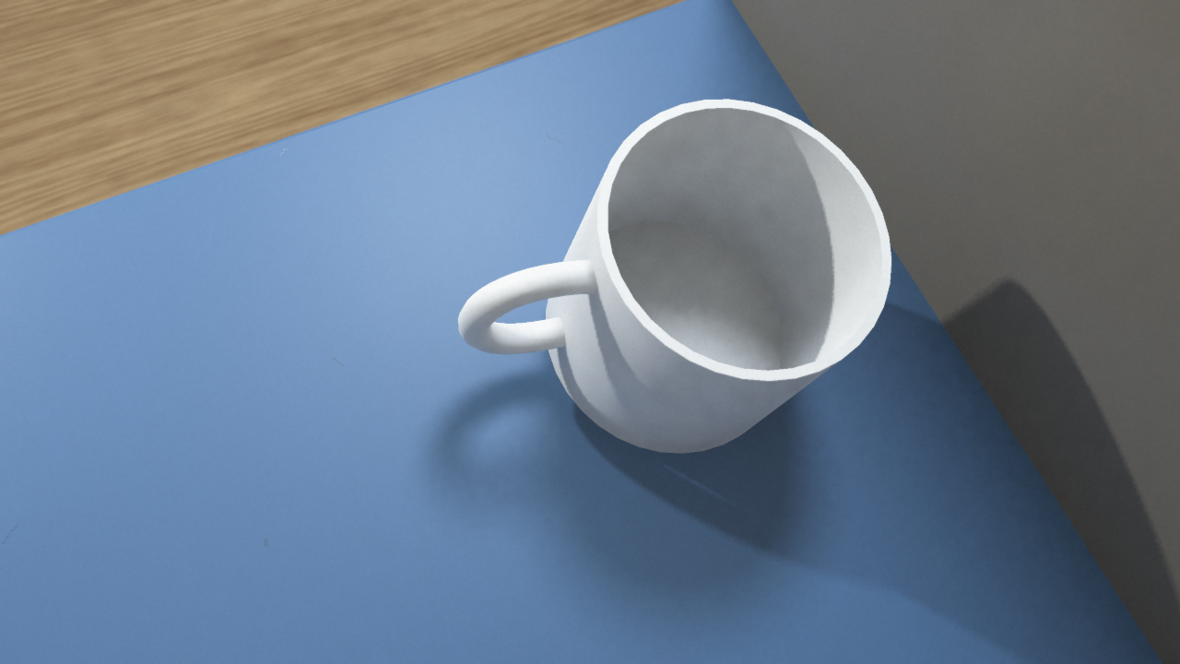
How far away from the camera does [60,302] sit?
33.6 cm

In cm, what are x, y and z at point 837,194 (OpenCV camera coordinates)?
(7.8, -4.3, 33.1)

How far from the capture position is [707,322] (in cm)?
37.9

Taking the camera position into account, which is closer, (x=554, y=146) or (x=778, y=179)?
(x=778, y=179)

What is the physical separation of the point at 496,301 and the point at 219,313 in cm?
10.6

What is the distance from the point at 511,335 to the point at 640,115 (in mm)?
121

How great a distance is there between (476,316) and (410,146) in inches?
4.15

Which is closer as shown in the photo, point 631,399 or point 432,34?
point 631,399

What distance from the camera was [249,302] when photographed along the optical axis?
0.349 metres

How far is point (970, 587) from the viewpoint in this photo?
370mm

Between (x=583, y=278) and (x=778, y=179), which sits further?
(x=778, y=179)

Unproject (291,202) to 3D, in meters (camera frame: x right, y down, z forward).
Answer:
(-0.103, -0.045, 0.365)

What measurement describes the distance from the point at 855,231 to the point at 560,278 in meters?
0.098

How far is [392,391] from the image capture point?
0.349m

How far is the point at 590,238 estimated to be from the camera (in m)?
0.304

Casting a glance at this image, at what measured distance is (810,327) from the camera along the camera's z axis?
1.175 ft

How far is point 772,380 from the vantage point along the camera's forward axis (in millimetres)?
290
